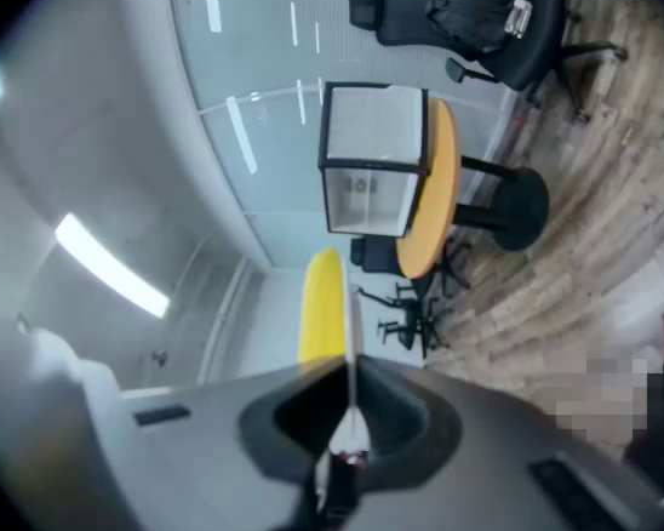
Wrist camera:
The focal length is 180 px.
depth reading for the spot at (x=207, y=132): 1.21 metres
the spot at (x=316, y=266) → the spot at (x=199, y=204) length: 2.45 metres
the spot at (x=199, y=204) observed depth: 1.89 metres
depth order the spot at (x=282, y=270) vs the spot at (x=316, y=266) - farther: The spot at (x=282, y=270)
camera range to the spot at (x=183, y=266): 2.29 metres
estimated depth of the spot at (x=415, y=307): 1.89 metres
